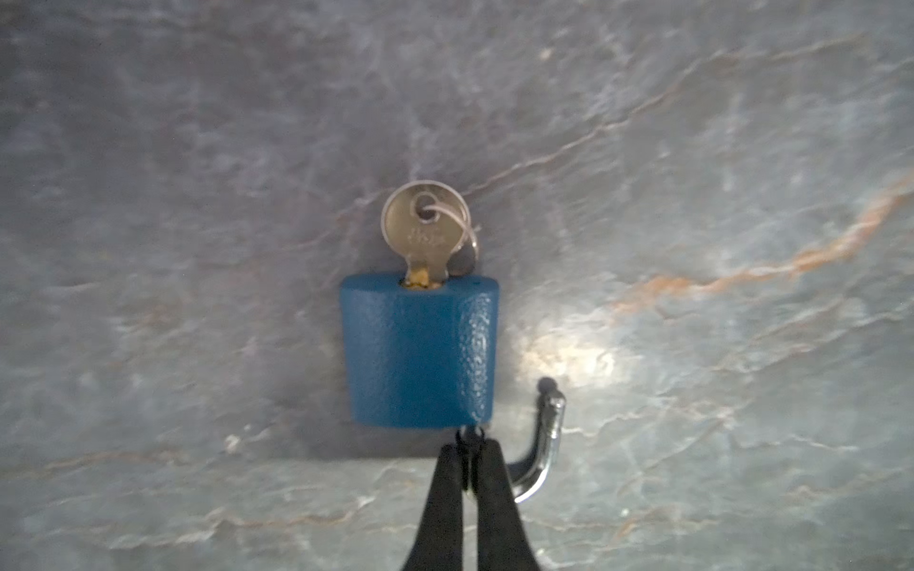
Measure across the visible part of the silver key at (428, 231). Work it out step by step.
Actual span ≈ 2.0 cm
Opposite edges: (391, 247), (469, 215)
Apparent span = √((469 − 391)² + (247 − 215)²) = 84 px
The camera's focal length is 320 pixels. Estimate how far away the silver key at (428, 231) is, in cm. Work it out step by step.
Distance from the camera = focal length × actual span / apparent span = 320 × 2.0 / 84 = 7.6 cm
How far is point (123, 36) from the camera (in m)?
0.065
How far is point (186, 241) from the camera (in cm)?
7.7
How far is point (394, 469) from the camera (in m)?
0.102
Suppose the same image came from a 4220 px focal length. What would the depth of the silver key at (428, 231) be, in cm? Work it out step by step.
Distance from the camera = focal length × actual span / apparent span = 4220 × 2.0 / 84 = 100.5 cm
